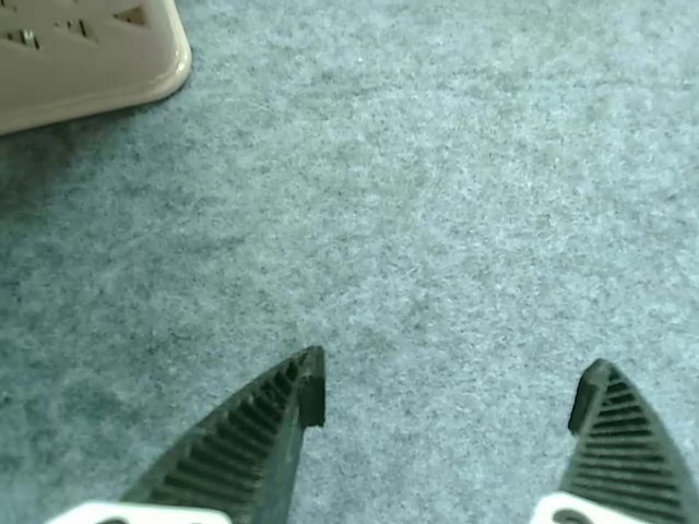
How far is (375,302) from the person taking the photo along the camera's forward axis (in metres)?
0.17

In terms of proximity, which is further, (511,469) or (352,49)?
(352,49)

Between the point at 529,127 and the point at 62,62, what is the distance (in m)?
0.17

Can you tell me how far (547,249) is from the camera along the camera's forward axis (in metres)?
0.18

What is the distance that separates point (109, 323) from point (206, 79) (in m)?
0.10

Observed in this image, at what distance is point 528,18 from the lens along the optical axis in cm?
20.8

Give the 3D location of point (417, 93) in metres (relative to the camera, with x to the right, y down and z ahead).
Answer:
(0.021, -0.066, 0.192)

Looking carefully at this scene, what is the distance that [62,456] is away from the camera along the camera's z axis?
0.14 metres

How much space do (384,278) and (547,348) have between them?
61 millimetres

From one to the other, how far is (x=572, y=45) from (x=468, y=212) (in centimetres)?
9.2

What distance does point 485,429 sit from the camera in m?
0.16

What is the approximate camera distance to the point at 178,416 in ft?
0.50

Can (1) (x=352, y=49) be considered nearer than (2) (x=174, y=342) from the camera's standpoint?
No

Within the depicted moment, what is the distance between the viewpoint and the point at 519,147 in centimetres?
19.0

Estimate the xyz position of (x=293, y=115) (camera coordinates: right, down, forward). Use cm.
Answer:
(-2.7, -5.5, 18.6)

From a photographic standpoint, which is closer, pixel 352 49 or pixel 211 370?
pixel 211 370

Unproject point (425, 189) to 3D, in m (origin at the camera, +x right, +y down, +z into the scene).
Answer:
(0.022, -0.027, 0.180)

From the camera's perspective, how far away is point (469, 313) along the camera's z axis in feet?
0.55

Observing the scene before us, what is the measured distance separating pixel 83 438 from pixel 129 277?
5.0 cm

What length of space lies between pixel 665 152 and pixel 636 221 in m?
0.04

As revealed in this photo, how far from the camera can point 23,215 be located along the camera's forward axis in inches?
6.28
